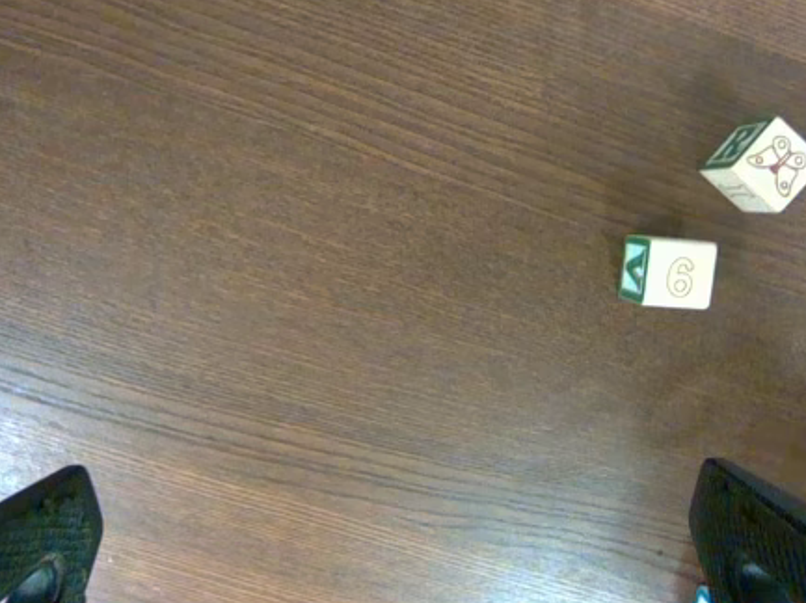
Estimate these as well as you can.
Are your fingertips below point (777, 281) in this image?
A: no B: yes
B
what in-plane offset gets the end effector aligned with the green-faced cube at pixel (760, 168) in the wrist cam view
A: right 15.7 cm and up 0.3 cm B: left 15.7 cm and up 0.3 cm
A
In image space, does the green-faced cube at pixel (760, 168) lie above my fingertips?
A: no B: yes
B
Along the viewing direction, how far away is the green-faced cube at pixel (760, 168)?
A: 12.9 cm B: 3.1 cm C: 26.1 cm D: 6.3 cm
C
